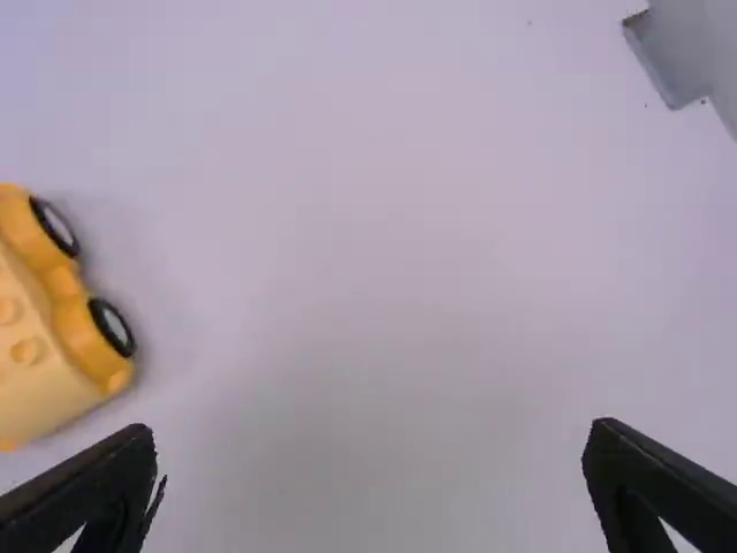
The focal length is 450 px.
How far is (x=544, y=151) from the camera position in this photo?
0.822 feet

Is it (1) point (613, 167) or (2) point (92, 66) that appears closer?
(2) point (92, 66)

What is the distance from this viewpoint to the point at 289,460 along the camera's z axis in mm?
198

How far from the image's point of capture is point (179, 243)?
0.679ft

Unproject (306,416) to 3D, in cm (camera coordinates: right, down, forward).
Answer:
(-2.8, 6.1, 20.3)

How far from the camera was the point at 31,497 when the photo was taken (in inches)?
2.53

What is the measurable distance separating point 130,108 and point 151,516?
0.184 meters

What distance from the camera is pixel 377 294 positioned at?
21.9 cm

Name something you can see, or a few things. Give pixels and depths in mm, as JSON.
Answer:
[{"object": "car", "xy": [52, 334], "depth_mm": 156}]

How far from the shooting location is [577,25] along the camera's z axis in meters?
0.272

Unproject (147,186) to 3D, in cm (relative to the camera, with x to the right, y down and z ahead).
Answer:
(-10.3, -4.5, 20.9)

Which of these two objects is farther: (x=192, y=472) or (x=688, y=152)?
(x=688, y=152)

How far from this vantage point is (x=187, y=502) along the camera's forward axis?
0.188 m

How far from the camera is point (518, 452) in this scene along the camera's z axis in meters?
0.217

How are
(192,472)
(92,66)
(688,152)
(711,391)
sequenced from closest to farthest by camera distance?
1. (192,472)
2. (92,66)
3. (711,391)
4. (688,152)

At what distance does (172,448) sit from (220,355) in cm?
4.3

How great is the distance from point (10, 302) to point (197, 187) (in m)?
0.089

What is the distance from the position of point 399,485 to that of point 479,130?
186mm
